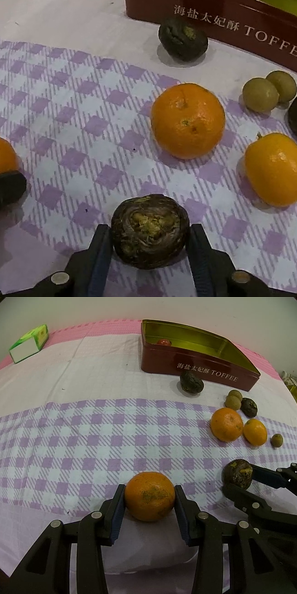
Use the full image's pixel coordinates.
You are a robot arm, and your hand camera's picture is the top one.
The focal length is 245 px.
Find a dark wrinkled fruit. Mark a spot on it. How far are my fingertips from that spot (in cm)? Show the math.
Where the fingertips would meet: at (150, 235), depth ≈ 12.9 cm
Dark wrinkled fruit: at (149, 237), depth ≈ 10.5 cm
Ahead = object depth − fingertip depth = 10.5 − 12.9 = -2.4 cm
Right of the fingertips ≈ 0.0 cm
Down from the fingertips ≈ -0.6 cm
Distance = √(ahead² + right² + down²) = √((-2.4)² + 0.0² + (-0.6)²) = 2.5 cm
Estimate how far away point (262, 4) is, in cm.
13.6
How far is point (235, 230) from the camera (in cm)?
12.6
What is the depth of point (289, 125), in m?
0.15
